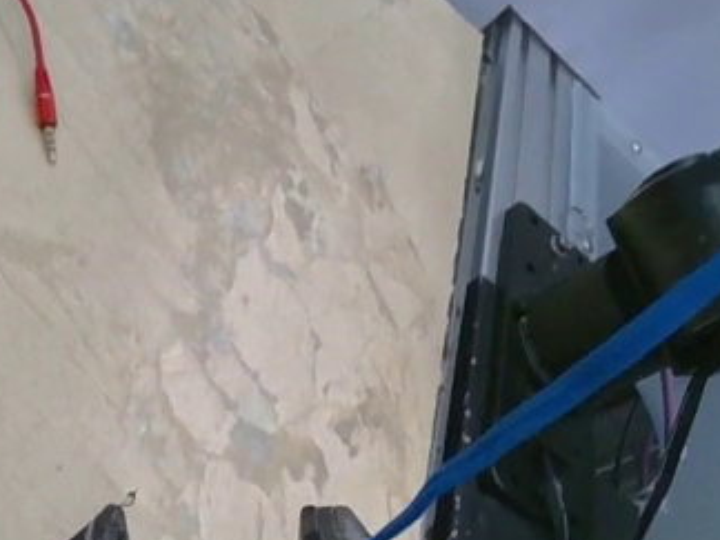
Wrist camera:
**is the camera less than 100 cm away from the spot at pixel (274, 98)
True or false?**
True.

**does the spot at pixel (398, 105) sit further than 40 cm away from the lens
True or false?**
True.

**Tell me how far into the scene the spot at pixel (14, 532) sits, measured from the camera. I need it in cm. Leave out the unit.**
27.1

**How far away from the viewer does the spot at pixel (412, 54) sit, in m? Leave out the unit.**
0.592

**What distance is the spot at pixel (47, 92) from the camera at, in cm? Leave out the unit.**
35.9

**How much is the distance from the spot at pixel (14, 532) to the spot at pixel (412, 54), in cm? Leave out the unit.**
40.3

